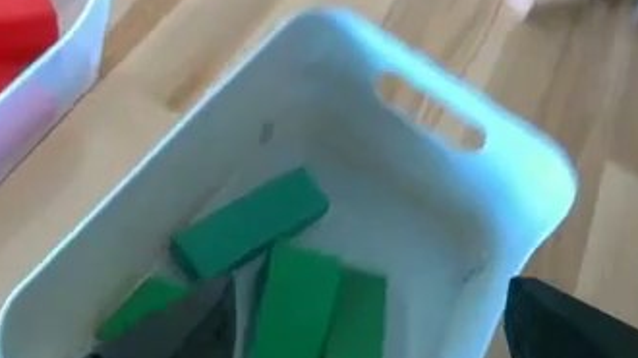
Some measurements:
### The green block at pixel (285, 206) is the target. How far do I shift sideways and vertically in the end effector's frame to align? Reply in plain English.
Shift 0.029 meters to the left and 0.046 meters down.

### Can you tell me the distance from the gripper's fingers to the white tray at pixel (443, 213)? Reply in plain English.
roughly 0.215 meters

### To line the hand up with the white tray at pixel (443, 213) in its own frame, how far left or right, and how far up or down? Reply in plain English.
To center the white tray at pixel (443, 213) on the tool axis, the gripper moves 0.049 meters to the right and 0.060 meters down.

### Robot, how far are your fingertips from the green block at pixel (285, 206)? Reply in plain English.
Around 0.183 meters, I'd say.

